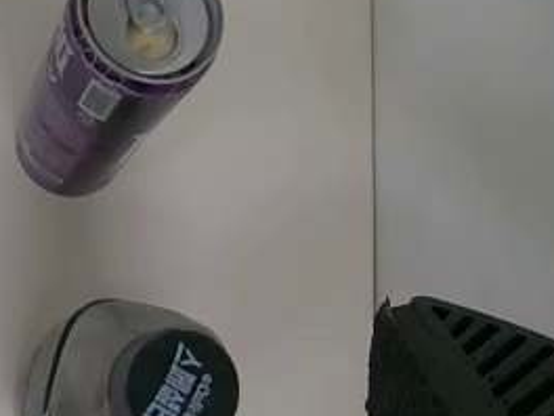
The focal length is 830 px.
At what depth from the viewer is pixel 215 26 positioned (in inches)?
11.98

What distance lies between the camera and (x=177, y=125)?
45.5 centimetres

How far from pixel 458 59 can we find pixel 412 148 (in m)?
0.05

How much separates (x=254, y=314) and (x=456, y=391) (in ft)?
1.17

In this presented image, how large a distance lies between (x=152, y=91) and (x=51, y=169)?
0.11 m

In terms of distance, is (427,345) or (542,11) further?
(542,11)

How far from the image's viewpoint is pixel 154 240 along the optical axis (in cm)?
43.3

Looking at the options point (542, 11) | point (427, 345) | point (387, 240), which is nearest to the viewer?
point (427, 345)

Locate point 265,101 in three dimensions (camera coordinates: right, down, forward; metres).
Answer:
(-0.008, -0.060, 0.482)

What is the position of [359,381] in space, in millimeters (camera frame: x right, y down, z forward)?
(45, 97, 465)

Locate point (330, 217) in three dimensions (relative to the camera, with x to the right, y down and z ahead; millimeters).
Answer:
(29, 6, 482)

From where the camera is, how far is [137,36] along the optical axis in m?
0.29

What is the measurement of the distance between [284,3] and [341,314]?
0.609ft

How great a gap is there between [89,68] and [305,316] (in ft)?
0.71

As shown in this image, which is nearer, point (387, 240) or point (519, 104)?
point (519, 104)

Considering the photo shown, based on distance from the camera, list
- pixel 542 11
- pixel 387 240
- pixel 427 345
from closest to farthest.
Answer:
1. pixel 427 345
2. pixel 542 11
3. pixel 387 240

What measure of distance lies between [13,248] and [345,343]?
19.0 cm

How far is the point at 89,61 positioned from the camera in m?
0.29

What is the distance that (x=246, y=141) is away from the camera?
0.47 metres

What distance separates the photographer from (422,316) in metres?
0.11

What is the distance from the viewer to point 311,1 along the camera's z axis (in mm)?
512

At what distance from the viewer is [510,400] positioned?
0.306 ft
